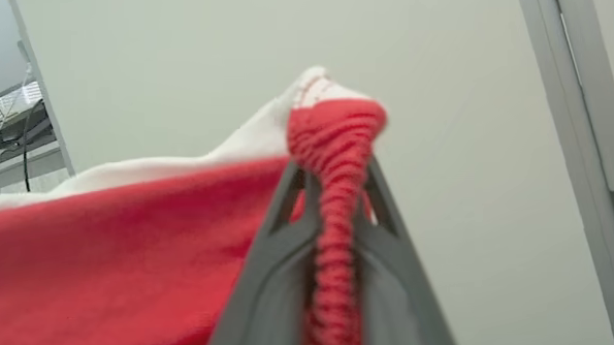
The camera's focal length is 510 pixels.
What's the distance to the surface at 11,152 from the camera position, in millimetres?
about 1393 mm

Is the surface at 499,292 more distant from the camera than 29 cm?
yes

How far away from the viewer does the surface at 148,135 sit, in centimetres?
about 97.1 cm

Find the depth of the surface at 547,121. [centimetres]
about 57.8 cm

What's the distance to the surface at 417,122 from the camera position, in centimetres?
about 66.7 cm

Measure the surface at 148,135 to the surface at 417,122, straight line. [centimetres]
about 53.9 cm

